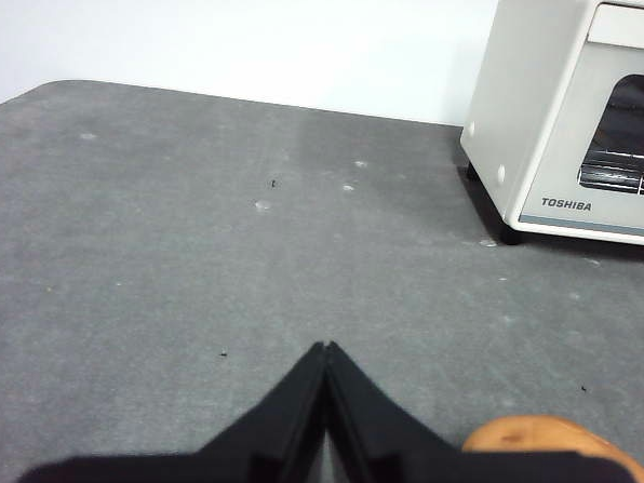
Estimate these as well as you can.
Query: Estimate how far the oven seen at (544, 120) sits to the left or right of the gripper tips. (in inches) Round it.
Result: 6 inches to the right
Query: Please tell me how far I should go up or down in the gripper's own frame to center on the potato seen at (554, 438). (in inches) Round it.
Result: 3 inches down
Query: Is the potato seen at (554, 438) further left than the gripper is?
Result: Nope
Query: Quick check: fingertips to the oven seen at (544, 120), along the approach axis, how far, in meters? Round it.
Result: 0.28 meters
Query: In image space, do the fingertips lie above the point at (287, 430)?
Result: Yep
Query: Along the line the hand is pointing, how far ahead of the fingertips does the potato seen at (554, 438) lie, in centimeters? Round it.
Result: 6 centimeters
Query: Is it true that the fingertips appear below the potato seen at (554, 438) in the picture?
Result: Nope
